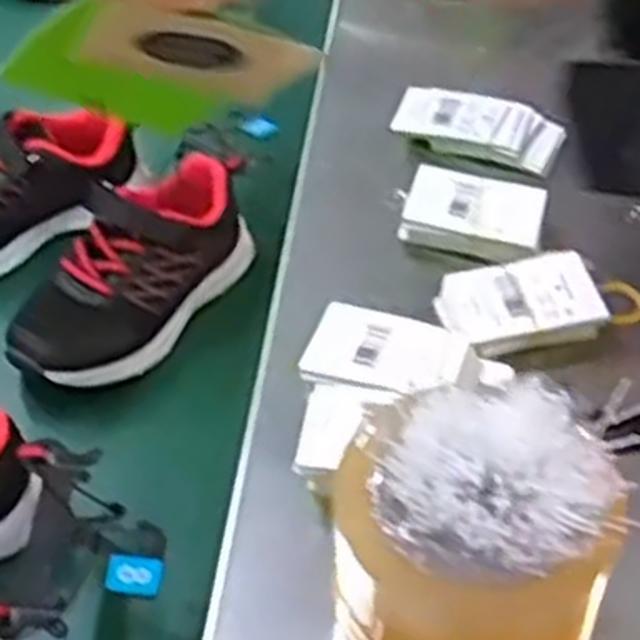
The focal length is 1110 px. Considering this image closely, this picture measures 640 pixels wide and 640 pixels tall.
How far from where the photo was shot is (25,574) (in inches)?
19.30

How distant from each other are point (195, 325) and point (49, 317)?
0.097m

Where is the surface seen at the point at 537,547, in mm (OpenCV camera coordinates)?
(74, 77, 374)

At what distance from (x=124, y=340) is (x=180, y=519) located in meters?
0.115

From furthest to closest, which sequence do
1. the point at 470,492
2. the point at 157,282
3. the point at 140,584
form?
1. the point at 157,282
2. the point at 140,584
3. the point at 470,492

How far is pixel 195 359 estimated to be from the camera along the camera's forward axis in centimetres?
65.0

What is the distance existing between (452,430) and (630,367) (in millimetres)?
235

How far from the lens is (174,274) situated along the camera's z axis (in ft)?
2.065

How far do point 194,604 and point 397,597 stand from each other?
0.171 m

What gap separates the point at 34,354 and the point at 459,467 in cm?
29.6

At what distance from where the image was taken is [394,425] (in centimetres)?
39.8

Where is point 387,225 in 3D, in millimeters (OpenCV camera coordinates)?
(42, -58, 683)

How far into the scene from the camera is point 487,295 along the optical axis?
60.3 centimetres

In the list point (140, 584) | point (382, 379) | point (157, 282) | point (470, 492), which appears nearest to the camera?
point (470, 492)

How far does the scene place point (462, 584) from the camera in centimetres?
38.5

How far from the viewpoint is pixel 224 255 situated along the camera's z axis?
0.667 meters

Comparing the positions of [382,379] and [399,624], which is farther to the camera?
[382,379]

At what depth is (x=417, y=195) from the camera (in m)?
0.663

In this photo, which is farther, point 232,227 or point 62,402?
point 232,227

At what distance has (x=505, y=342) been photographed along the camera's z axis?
59.0cm

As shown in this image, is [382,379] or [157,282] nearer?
[382,379]

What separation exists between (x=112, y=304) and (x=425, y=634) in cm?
29.0

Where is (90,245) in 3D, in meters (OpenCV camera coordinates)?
(-0.129, -0.042, 0.627)
